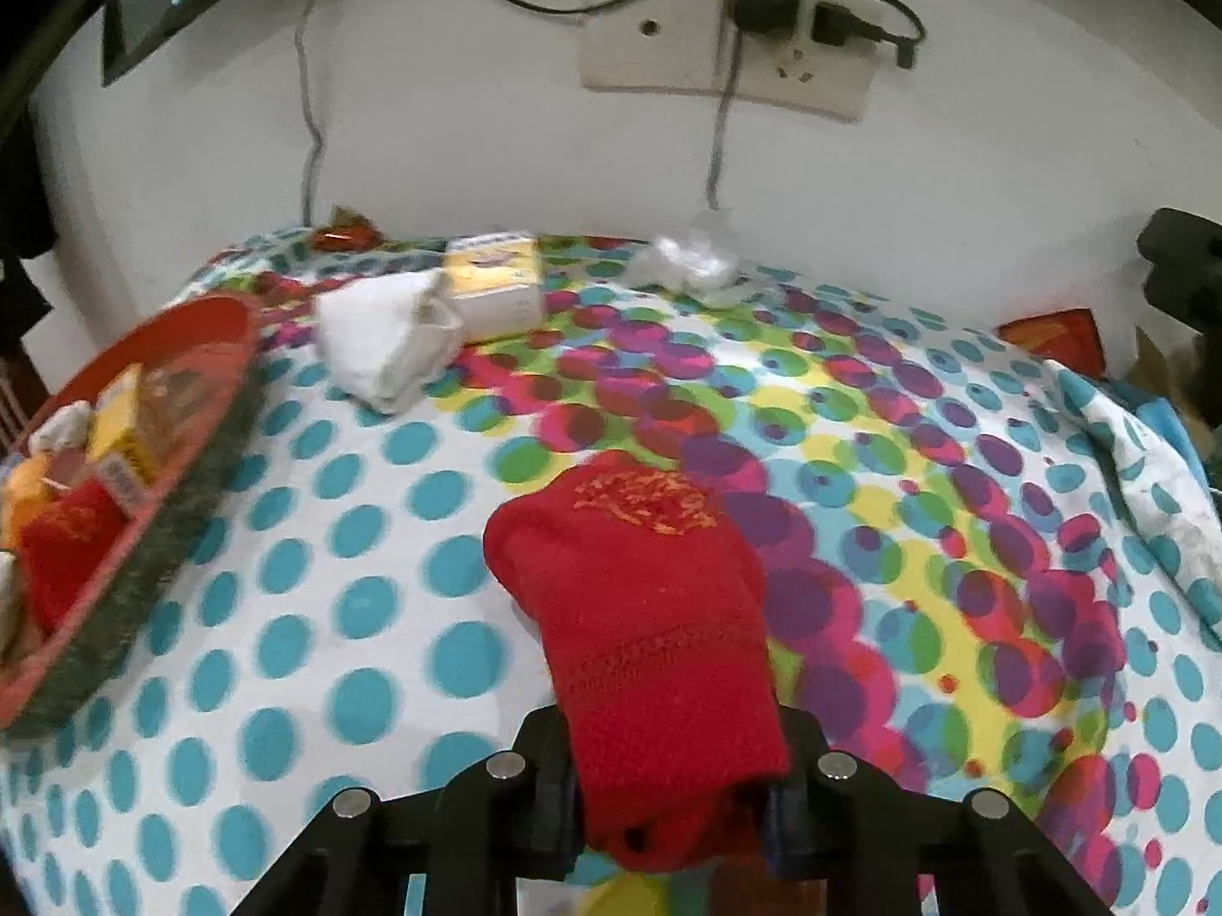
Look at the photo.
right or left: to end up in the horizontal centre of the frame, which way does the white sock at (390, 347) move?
right
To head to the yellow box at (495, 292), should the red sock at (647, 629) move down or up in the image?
up
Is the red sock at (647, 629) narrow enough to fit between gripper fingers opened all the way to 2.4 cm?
no
